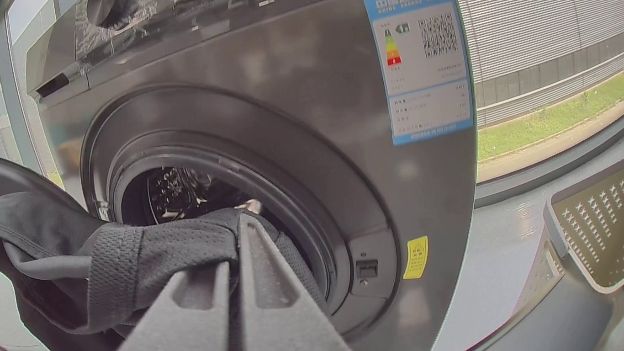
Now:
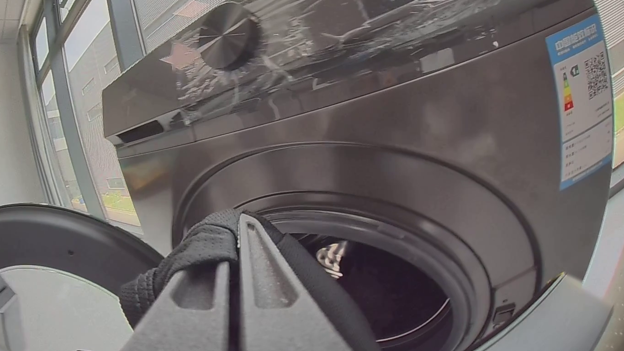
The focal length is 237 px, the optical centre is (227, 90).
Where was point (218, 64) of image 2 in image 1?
[97, 22]
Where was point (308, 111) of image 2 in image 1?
[157, 59]
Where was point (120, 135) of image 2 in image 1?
[39, 91]
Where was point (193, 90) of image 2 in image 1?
[85, 45]
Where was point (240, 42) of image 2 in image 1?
[109, 5]
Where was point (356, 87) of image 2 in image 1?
[188, 38]
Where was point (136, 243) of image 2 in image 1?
[49, 186]
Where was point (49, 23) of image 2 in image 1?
out of view
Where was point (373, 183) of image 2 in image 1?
[210, 121]
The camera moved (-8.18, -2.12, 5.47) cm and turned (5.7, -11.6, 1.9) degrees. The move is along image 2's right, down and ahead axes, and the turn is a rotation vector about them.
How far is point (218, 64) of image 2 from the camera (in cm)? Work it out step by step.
Match in image 1: (97, 22)
Lens distortion: too large to triangulate
Depth ≈ 19.6 cm
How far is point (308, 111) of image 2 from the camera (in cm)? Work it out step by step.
Match in image 1: (157, 59)
Lens distortion: small
Without the rotation = (157, 59) rotated by (-5.7, 11.6, -1.9) degrees = (207, 85)
Disparity in x = 207 - 308 = -101 px
Pixels from centre = 207 - 227 = -20 px
Depth = (focal length * move right - pixels from centre * move ahead) / disparity = (237 * (-8.18) - (-20) * 5.47) / (-101) = (-1938.66 - (-109.4)) / (-101) = -1829.26 / (-101) = 18.1 cm
